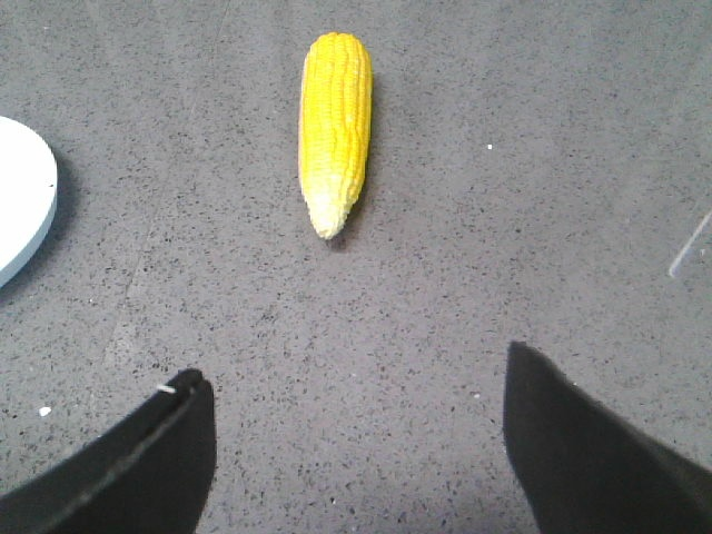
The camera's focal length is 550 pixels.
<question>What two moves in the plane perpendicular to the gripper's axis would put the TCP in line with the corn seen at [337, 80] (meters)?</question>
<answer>Left 0.015 meters, then up 0.050 meters.</answer>
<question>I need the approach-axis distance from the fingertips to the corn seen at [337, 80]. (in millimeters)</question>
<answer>295 millimeters.</answer>
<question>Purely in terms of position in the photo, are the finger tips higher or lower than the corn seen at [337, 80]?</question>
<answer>Lower.</answer>
